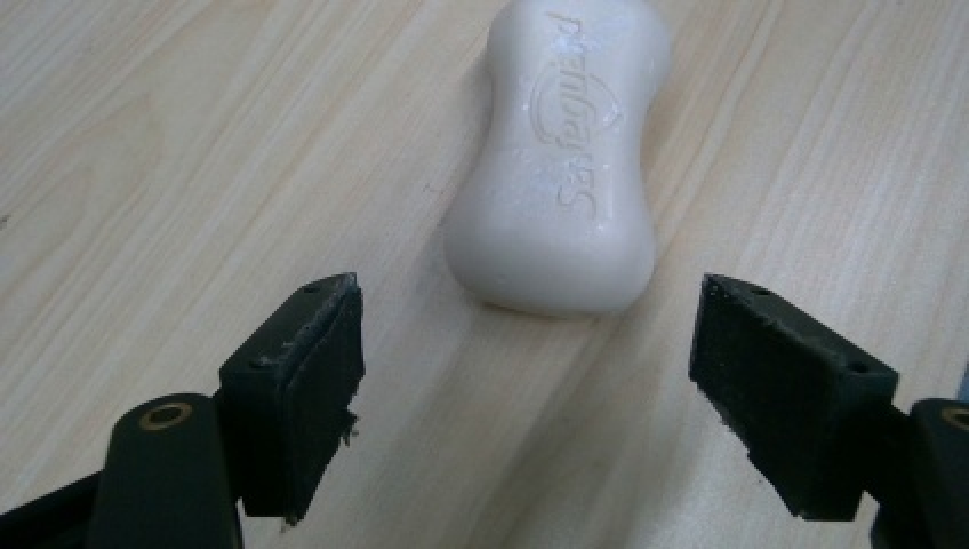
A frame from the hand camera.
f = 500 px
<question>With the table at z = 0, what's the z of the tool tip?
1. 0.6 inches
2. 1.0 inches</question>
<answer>2</answer>
